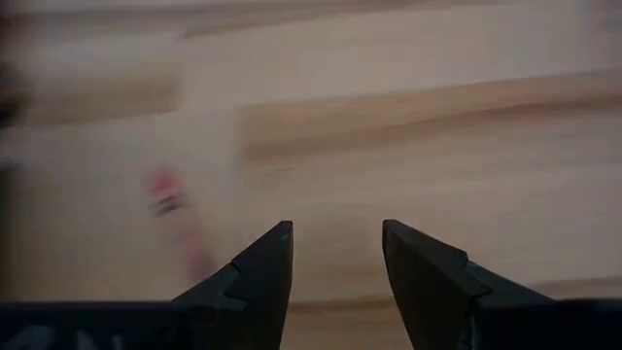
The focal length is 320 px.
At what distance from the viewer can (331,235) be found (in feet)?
0.47

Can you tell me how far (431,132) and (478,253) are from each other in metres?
0.06

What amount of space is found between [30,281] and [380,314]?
0.16 metres

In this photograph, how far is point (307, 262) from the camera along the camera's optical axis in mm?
142

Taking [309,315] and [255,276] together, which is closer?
[255,276]

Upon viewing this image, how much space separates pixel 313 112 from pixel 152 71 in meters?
0.09

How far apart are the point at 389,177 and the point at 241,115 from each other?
0.253 feet

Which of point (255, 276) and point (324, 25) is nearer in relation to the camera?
point (255, 276)

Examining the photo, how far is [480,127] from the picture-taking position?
150 mm

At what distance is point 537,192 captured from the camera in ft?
0.47

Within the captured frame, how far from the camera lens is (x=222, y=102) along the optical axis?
0.15 metres

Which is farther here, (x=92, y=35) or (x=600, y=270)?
(x=92, y=35)

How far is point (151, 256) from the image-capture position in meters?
0.14

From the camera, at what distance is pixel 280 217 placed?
14.5 cm

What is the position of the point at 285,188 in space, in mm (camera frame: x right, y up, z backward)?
(-13, -5, -147)

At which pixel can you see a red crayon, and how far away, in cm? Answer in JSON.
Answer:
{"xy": [175, 219], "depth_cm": 14.6}

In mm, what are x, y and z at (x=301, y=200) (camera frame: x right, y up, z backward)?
(-5, -11, -146)

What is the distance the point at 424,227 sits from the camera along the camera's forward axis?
14.3 cm
